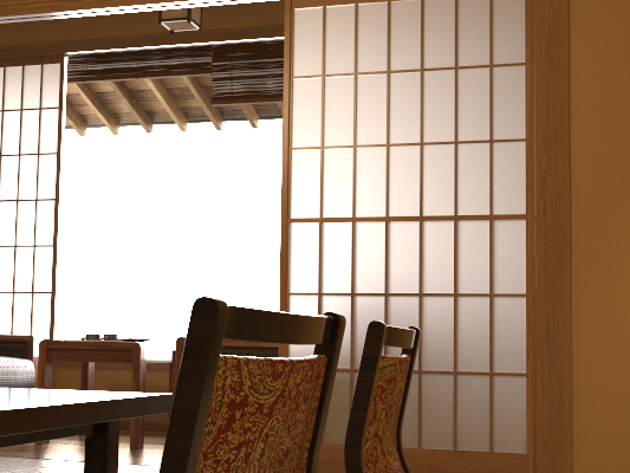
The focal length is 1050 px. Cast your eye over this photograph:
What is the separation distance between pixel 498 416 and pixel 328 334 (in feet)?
18.1

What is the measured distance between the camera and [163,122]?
8.18 meters

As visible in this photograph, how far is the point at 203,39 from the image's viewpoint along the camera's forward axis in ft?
20.3

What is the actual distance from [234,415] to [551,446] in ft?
9.27

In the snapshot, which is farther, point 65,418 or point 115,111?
point 115,111

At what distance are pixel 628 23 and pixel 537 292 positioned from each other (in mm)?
1053

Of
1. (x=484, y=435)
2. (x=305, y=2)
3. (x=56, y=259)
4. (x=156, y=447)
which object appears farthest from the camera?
(x=484, y=435)

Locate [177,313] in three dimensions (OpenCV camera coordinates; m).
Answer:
(-1.66, 0.93, 12.55)

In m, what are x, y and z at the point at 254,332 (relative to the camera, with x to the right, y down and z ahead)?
(-0.07, 0.12, 1.27)

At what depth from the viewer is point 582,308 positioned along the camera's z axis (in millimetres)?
3895

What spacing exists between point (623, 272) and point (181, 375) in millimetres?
2985

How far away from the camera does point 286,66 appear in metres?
4.29

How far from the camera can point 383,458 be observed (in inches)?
85.0

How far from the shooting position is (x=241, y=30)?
20.1ft

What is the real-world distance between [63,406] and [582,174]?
236 cm

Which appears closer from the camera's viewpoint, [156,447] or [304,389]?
[304,389]

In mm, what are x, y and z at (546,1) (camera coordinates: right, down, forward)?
(873, -888, 4039)

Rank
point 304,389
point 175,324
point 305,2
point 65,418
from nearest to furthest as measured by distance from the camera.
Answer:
1. point 304,389
2. point 65,418
3. point 305,2
4. point 175,324

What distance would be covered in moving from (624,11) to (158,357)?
2.67 m

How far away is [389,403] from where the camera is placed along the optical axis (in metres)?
2.17

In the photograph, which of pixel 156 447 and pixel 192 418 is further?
pixel 156 447

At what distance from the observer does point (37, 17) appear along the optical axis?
15.2ft

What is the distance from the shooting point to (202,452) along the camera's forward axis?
1.21 m
